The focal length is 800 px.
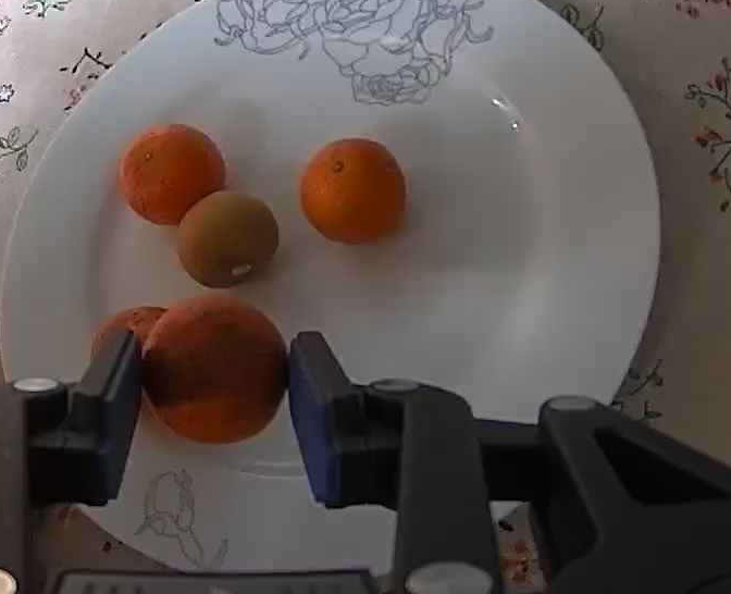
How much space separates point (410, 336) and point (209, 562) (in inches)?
3.14

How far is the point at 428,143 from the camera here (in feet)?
0.790

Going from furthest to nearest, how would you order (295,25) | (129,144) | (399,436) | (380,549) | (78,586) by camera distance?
(295,25) → (129,144) → (380,549) → (399,436) → (78,586)

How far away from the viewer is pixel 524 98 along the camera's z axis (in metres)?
0.232

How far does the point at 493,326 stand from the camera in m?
0.215

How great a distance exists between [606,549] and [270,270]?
0.180 metres

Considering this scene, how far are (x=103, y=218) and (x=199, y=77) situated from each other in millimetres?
59

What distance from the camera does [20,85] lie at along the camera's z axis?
1.003ft

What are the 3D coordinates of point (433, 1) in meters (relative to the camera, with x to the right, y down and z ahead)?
(0.024, -0.094, 0.250)

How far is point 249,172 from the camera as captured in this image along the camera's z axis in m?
0.254

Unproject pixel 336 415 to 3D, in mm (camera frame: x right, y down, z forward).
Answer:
(-3, 15, 105)

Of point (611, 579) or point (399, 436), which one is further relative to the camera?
point (399, 436)

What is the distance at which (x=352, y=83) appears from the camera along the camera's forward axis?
10.10 inches

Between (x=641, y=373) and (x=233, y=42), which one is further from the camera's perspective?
(x=233, y=42)

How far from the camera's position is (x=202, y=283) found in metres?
0.228

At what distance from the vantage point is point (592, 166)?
0.710ft

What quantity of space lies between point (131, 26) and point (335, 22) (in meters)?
0.095

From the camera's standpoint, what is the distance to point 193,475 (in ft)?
0.699

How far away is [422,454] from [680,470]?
28 mm

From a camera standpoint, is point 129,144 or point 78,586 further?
point 129,144

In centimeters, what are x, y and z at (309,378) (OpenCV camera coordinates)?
(-0.8, 1.2, 11.7)

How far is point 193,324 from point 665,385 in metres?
0.127

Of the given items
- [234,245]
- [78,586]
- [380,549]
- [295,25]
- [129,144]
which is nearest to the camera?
[78,586]
